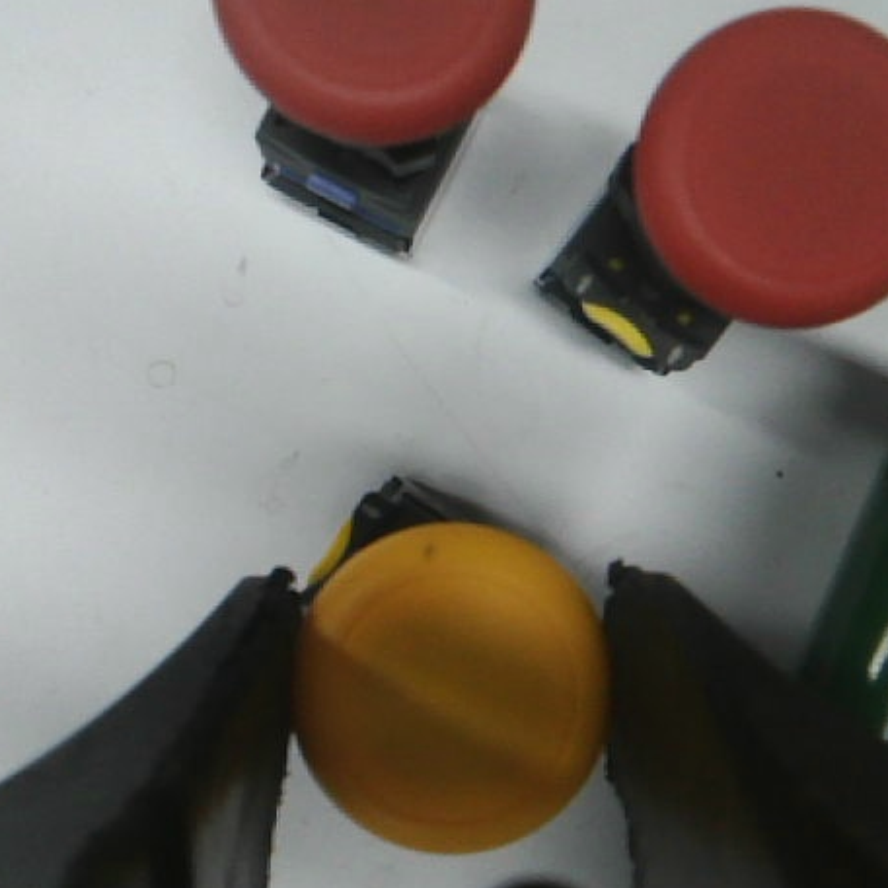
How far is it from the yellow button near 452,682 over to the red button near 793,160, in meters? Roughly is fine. 0.07
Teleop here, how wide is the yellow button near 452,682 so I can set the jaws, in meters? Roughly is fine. 0.04
